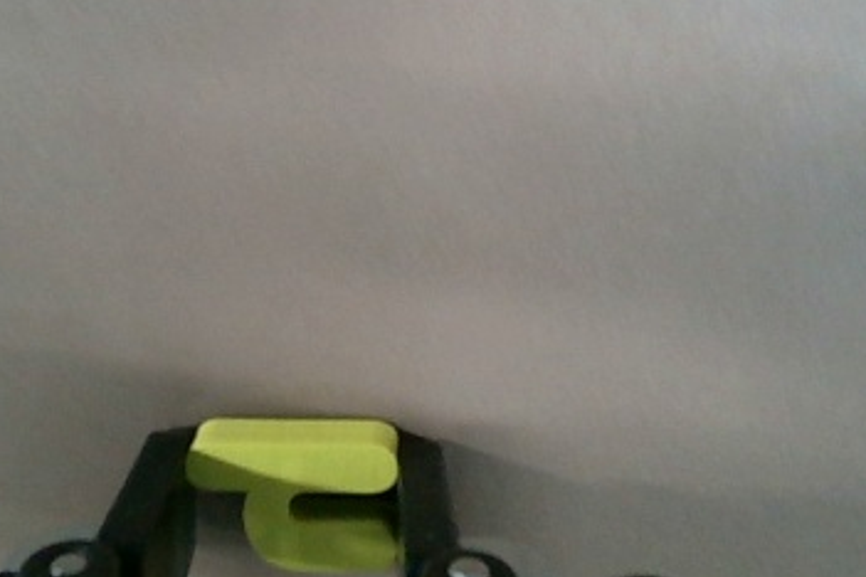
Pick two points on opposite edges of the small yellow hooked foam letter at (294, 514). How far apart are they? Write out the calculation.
True size ≈ 2.4 cm
Edges: (294, 420), (294, 570)
Size in the image = 570 - 420 = 150 px
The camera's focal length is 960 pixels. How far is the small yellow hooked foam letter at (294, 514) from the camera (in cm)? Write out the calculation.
Depth = focal length · true size / size in the image = 960 · 2.4 / 150 = 15.4 cm
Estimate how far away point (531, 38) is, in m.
0.141
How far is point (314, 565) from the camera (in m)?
0.149
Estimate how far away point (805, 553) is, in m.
0.156
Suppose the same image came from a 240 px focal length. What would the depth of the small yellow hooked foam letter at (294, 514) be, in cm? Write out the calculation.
Depth = focal length · true size / size in the image = 240 · 2.4 / 150 = 3.8 cm
